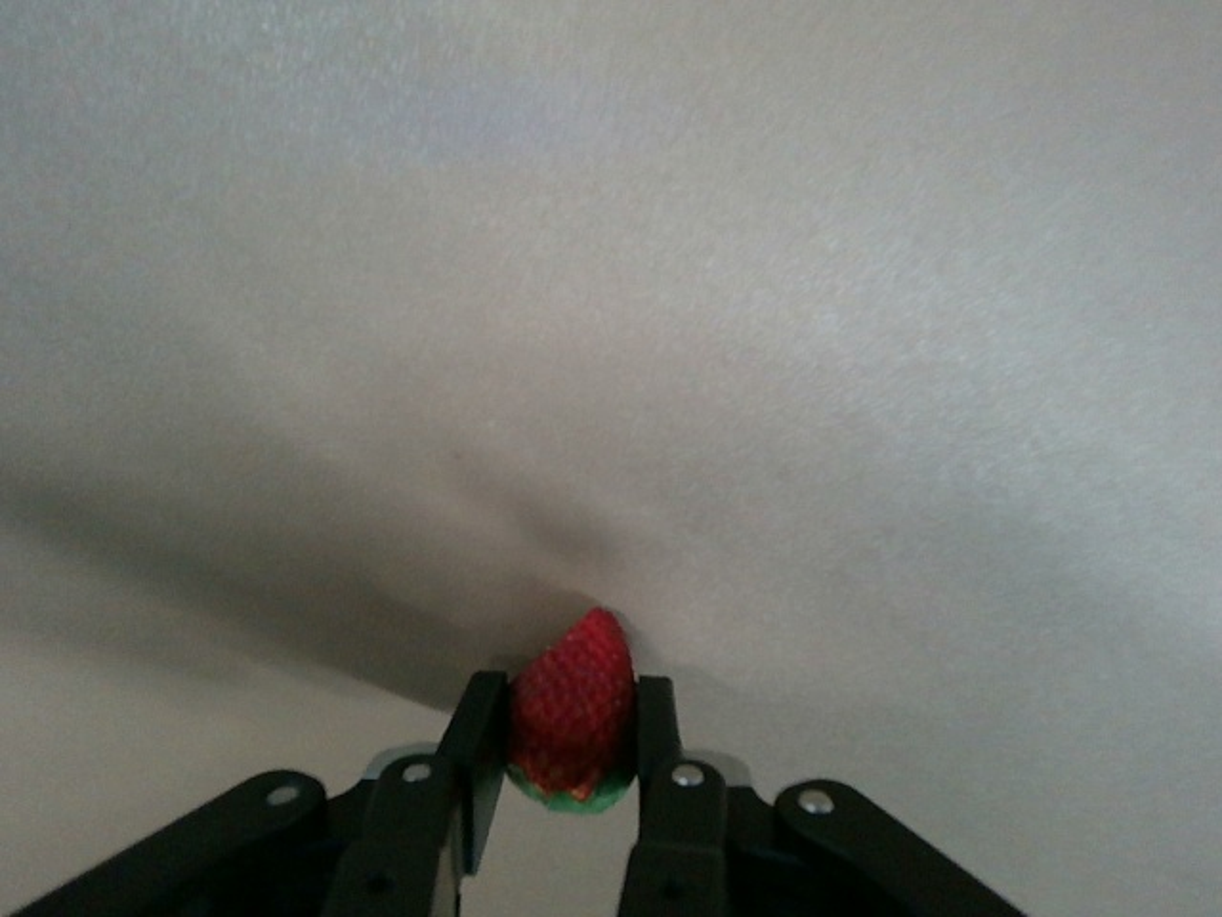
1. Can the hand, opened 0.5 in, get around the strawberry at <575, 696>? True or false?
false
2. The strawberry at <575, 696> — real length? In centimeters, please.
It's about 3.6 cm long.
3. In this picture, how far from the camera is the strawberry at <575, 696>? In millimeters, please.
148 mm.
